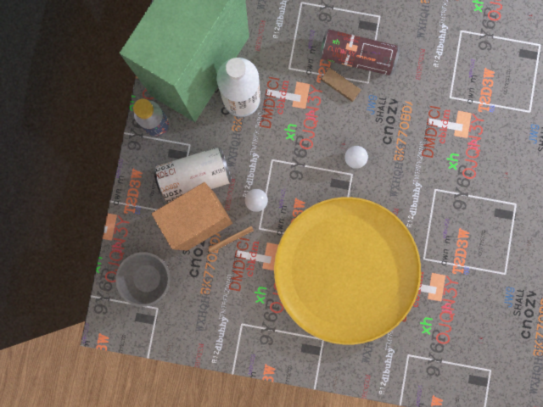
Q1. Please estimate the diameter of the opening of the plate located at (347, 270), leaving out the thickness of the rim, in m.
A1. 0.247 metres.

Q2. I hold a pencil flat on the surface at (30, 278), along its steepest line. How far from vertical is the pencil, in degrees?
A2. 0°.

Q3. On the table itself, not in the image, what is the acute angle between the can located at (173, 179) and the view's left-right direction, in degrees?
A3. 18°.

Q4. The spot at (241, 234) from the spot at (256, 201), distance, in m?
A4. 0.068 metres.

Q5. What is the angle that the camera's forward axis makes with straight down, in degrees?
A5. 5°.

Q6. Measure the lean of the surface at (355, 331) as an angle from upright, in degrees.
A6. 69°.

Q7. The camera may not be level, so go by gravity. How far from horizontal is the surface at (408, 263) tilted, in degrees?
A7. 21°.

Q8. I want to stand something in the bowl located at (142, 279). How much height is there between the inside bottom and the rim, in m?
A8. 0.035 metres.

